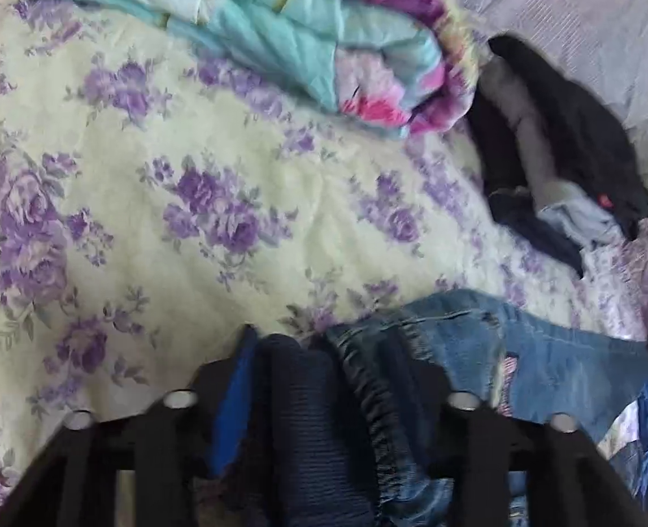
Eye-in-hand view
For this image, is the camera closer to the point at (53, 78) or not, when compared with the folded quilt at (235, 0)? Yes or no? yes
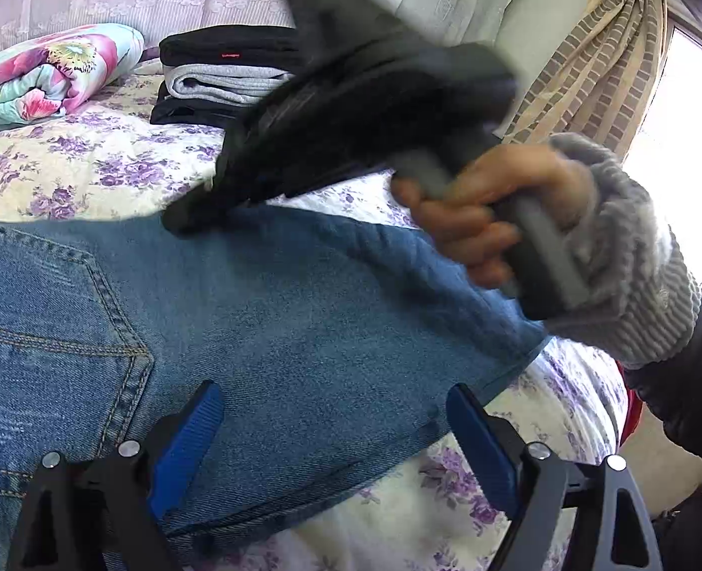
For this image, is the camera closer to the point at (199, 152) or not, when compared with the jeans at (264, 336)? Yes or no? no
